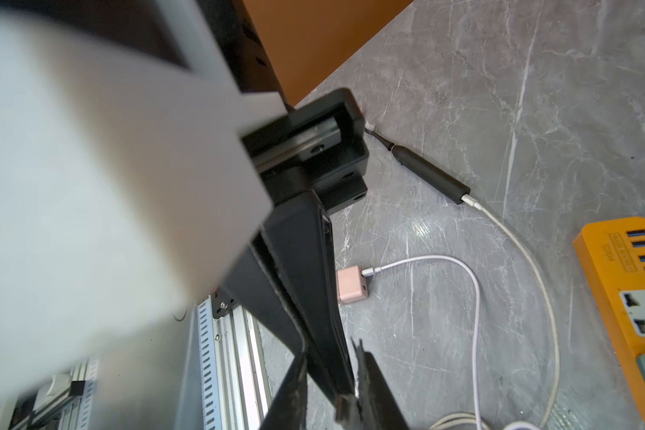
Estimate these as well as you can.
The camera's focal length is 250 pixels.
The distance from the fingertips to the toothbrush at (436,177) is 31.4 centimeters.
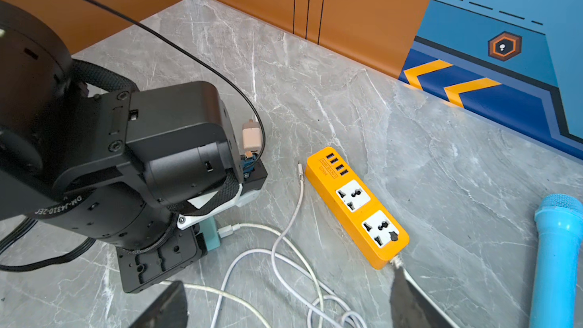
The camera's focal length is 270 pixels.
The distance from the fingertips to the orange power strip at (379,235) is 25.7 centimeters.
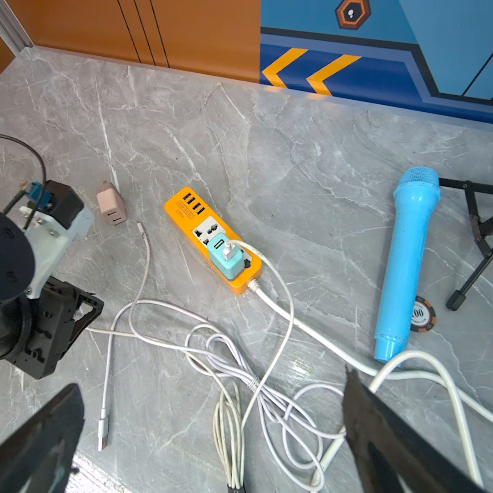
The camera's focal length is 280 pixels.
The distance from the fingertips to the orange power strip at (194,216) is 30.2 centimeters.
